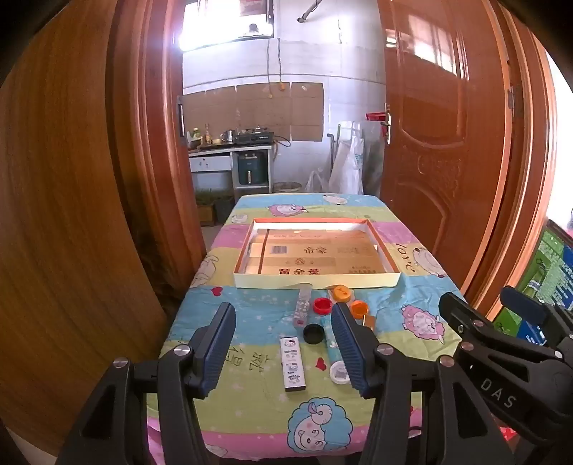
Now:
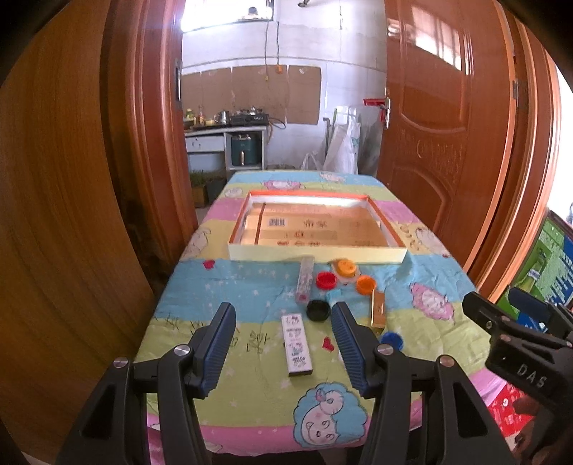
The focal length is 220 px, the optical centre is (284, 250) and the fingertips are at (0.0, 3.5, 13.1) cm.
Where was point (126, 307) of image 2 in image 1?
[142, 327]
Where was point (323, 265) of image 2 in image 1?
[320, 291]
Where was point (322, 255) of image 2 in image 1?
[319, 283]
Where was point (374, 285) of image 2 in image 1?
[366, 309]
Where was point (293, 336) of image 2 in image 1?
[290, 357]
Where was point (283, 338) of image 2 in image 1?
[281, 359]
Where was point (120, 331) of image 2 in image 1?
[138, 351]
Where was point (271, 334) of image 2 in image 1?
[271, 355]
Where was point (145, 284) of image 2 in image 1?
[159, 307]
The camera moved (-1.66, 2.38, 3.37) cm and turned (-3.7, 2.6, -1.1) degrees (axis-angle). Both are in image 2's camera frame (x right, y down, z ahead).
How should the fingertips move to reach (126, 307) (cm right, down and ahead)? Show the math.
In image 1: (142, 327)
Lens distortion: too large to triangulate
Depth ≈ 21.7 cm
Right of the camera ≈ -19.8 cm
Down from the camera ≈ 7.2 cm
Offset = (right, down, depth) - fingertips = (-19.8, 7.2, 21.7) - (0.0, 3.5, 13.1) = (-19.8, 3.7, 8.6) cm
Between the fingers? no
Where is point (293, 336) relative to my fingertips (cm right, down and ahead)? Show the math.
In image 1: (290, 357)
Lens distortion: small
With the camera's turn undone = (290, 357) rotated by (3.7, -2.6, 1.1) degrees = (278, 340)
Shift in x = 278 - 293 = -15 px
Pixels from centre = 278 - 284 = -6 px
Depth = (focal length · move right - pixels from centre · move ahead) / shift = (220 · (-1.66) - (-6) · 3.37) / (-15) = (-365.2 - (-20.22)) / (-15) = -344.98 / (-15) = 23.0 cm
Right of the camera ≈ 1.0 cm
Down from the camera ≈ 9.5 cm
Offset = (right, down, depth) - fingertips = (1.0, 9.5, 23.0) - (0.0, 3.5, 13.1) = (1.0, 6.0, 9.9) cm
Between the fingers? no
